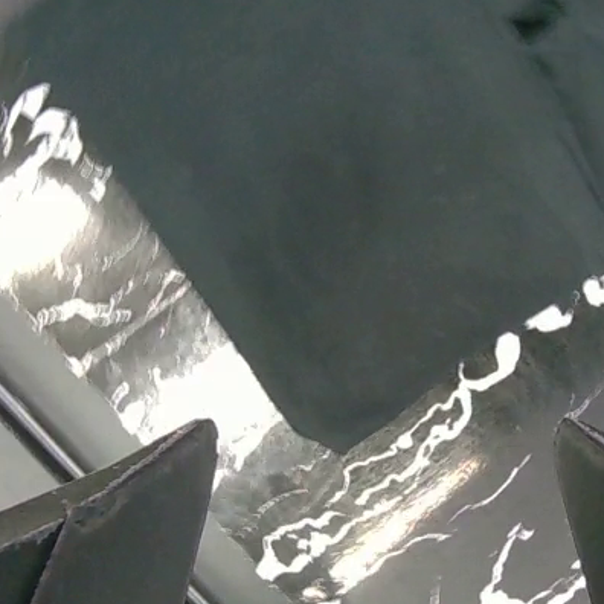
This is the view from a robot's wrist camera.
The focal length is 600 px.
Q: How much reach is still needed along the approach axis to get level with the black cloth t-shirt @ <379, 168> (centimeters)?
A: 16.3
Q: Measure the sideways offset of the black cloth t-shirt @ <379, 168> from the jaws. Use centimeters.
A: left: 0.3
